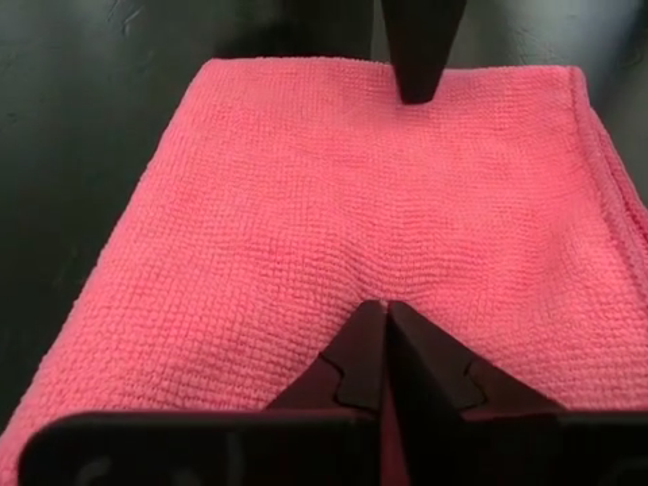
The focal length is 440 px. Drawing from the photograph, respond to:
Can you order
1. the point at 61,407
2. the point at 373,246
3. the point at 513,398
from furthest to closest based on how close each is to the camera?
the point at 373,246, the point at 61,407, the point at 513,398

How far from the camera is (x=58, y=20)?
20.1 centimetres

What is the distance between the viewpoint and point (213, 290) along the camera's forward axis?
113 mm

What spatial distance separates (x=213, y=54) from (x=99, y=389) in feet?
0.492

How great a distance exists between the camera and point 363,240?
0.414 feet

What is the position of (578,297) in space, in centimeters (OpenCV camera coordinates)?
(6.7, 1.4, 11.0)

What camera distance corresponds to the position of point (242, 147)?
5.77 inches

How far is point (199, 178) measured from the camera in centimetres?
13.7

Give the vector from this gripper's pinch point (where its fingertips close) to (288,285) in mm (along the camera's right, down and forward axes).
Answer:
(-25, -9, 8)

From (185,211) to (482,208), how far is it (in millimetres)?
89

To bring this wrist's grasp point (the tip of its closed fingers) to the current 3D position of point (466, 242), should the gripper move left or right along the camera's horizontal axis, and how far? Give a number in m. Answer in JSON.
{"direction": "right", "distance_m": 0.026}

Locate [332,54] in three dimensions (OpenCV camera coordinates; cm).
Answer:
(0.4, -8.6, 20.0)

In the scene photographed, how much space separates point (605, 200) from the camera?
130mm

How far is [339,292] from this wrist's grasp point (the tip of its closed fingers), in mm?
15

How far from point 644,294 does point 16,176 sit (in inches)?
7.36

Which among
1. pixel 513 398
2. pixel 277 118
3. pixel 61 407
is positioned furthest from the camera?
pixel 277 118

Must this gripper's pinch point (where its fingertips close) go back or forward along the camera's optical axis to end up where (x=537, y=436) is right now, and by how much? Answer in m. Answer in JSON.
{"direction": "back", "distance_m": 0.071}

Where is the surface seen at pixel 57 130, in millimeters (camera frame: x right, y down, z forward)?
(-93, -39, 156)

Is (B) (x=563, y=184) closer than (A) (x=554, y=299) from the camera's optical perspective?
No

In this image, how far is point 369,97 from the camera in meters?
0.163

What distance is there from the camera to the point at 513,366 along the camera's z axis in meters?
0.102

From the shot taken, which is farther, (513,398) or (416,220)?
(416,220)

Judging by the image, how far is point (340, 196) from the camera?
0.136 m

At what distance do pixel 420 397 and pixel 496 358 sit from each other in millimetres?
39

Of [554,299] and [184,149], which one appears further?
[184,149]

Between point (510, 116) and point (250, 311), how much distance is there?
0.117m

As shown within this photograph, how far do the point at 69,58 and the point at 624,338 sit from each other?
21.8 centimetres
